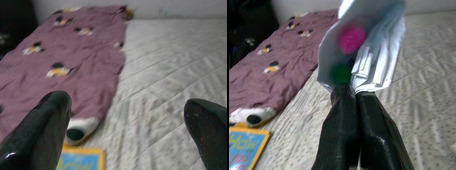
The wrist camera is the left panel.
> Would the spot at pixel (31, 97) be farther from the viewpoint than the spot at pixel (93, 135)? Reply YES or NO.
YES
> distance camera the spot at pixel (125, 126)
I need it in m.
Somewhere near 0.510 m.
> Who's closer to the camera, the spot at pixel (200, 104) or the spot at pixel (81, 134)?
It's the spot at pixel (200, 104).
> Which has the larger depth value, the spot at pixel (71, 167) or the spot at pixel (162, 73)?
I'd go with the spot at pixel (162, 73).
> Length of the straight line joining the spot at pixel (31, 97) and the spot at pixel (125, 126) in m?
They're about 0.346 m apart.
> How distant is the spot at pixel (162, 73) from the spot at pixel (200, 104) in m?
Close to 0.659 m.
